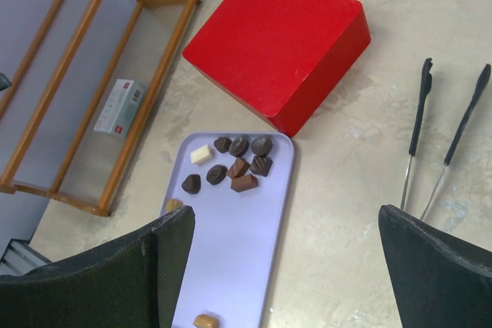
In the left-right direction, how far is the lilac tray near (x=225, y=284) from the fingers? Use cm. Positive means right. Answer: -8.9
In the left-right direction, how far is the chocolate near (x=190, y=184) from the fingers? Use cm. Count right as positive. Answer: -15.6
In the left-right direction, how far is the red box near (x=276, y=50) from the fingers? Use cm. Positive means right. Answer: -1.8
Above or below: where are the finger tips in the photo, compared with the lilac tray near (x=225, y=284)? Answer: above
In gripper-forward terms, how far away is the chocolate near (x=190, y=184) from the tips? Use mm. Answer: 225
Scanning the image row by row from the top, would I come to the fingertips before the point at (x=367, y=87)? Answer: no
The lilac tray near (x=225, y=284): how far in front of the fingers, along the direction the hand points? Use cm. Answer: 7.8
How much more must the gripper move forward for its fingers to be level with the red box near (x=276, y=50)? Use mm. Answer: 342
